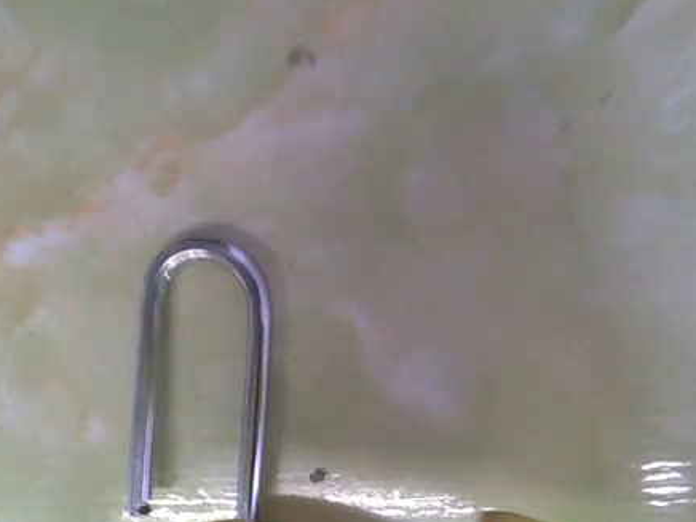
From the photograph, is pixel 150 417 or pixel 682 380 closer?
pixel 682 380

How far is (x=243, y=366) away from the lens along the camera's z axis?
0.365 feet

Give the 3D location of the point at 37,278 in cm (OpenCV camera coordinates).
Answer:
(-5.9, 0.3, 11.7)

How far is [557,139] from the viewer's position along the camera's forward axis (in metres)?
0.095

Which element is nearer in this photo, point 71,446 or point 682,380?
point 682,380

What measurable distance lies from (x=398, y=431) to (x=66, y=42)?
0.088 meters

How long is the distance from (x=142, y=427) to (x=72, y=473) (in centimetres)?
2.0

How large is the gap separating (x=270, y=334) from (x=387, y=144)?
0.038m

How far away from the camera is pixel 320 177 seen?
103mm

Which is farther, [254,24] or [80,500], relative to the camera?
[80,500]

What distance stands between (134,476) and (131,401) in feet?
0.052

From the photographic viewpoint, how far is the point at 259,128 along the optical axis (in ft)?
0.342

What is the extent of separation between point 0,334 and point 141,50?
6.1 cm

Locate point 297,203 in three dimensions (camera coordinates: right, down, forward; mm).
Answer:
(-8, -9, 105)

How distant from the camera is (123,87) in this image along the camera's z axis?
108 mm

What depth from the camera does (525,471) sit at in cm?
10.3

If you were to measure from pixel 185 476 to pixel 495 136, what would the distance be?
8.3 cm

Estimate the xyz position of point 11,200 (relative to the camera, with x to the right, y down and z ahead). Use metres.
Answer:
(-0.062, -0.011, 0.116)

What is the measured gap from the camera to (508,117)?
0.096 m

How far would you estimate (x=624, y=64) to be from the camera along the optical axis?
0.092m

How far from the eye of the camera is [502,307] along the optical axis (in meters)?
0.100
